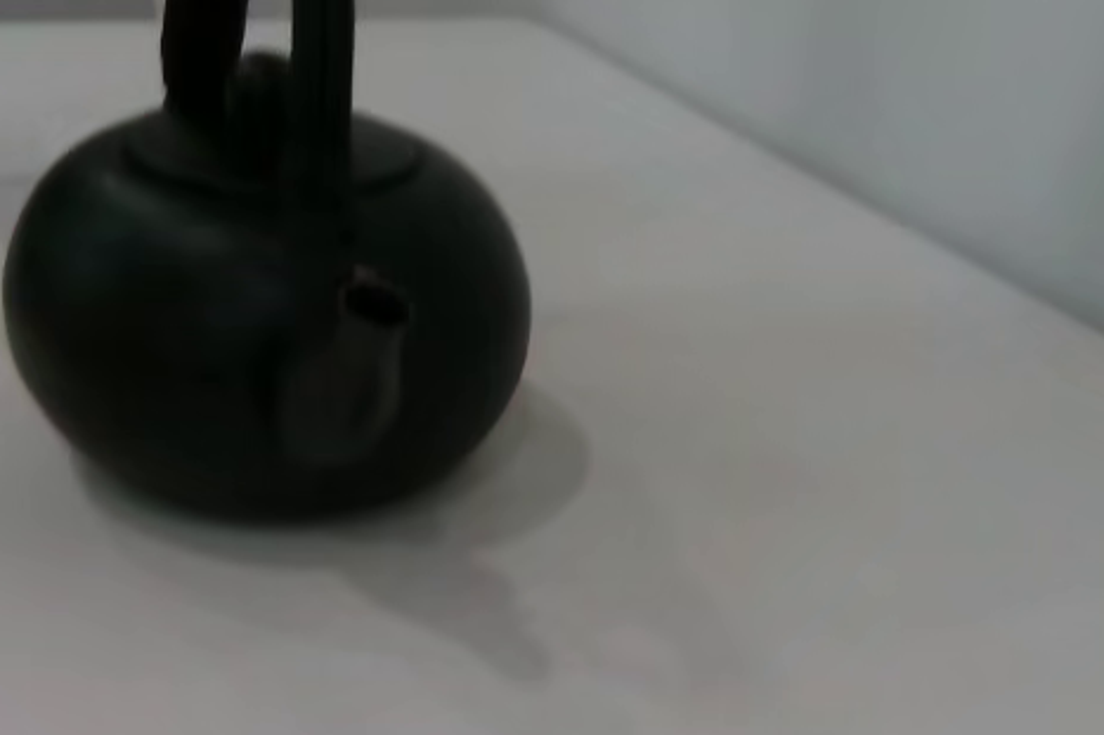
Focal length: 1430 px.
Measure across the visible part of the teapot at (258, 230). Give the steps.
Actual span ≈ 11.3 cm
Edge pixels: (16, 363), (425, 140)
Span in pixels = √((425 - 16)² + (363 - 140)²) = 466 px
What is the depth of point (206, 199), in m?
0.325
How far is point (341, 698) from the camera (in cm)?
30.6
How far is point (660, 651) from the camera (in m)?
0.330
